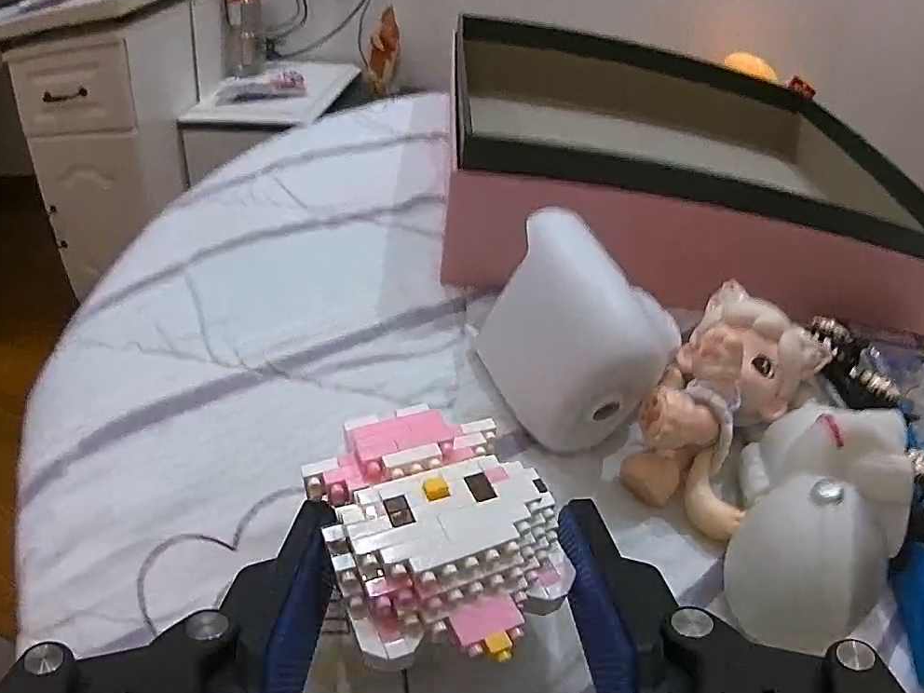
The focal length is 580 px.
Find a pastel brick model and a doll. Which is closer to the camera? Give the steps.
Pastel brick model: at (443, 545), depth ≈ 9.7 cm
Doll: at (743, 364), depth ≈ 15.5 cm
Comparison: 9.7 < 15.5
Closer: pastel brick model
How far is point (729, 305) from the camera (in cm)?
16.7
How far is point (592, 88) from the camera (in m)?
0.37
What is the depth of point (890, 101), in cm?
108.6
